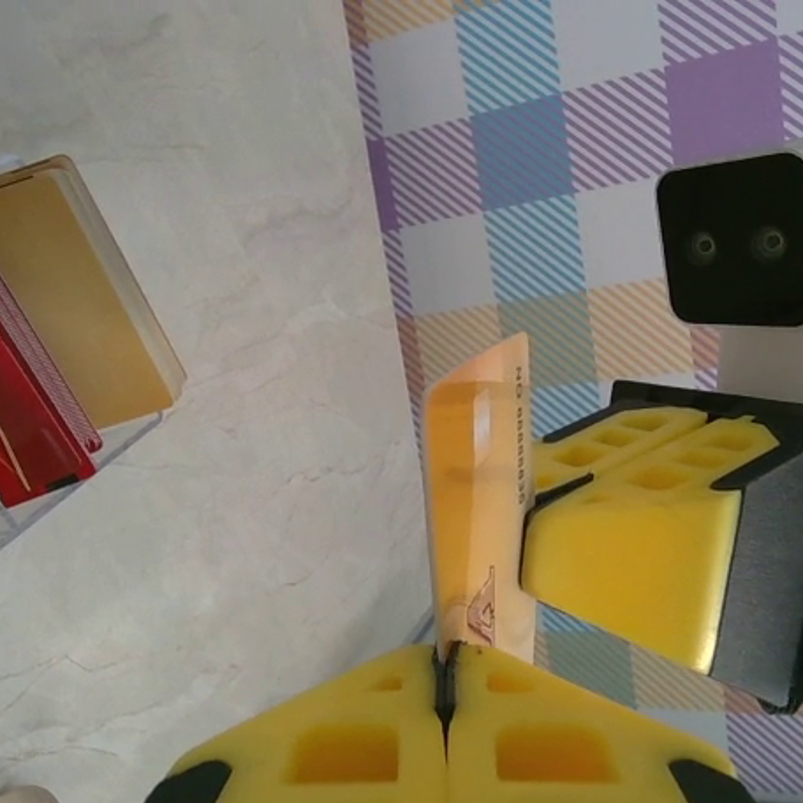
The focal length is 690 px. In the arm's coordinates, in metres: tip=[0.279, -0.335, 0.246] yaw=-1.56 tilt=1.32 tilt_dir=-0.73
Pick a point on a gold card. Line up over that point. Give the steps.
Gold card: pixel (74, 291)
Where the gripper would land: left of the image
Error right in the image ≈ 0.052 m
Error up in the image ≈ 0.122 m
Image right, in the arm's axes = (cos(yaw), sin(yaw)) = (cos(-1.56), sin(-1.56)) = (0.011, -1.000)
Image up, in the arm's axes = (-sin(yaw), cos(yaw)) = (1.000, 0.011)
Move = error right × image right + error up × image up = 0.052 × (0.011, -1.000) + 0.122 × (1.000, 0.011) = (0.123, -0.051) m
Goal = tip + move = (0.279, -0.335) + (0.123, -0.051) = (0.402, -0.386) m
Distance to move = √(0.123² + (-0.051)²) = 0.133 m
Lined up to begin with (within 0.02 m)? 0.133 ≥ 0.02, so no
